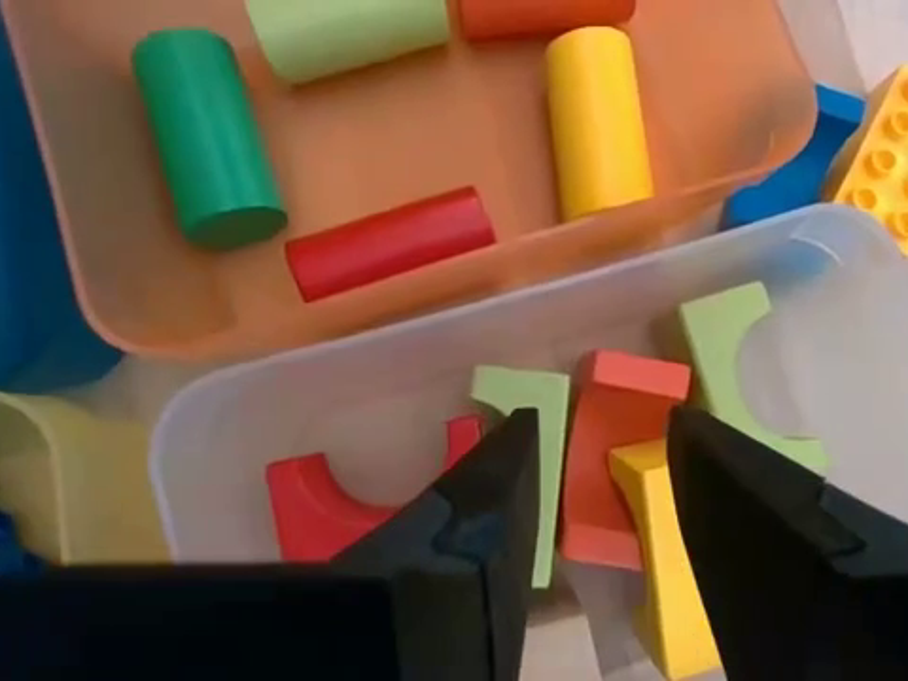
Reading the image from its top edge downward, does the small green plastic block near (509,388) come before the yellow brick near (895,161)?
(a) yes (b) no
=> b
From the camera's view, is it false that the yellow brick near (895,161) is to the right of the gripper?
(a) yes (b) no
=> b
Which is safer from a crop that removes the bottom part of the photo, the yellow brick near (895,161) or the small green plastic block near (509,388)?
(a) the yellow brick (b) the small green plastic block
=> a
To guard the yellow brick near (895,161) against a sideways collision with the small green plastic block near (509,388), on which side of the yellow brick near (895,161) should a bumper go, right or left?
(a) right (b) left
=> b
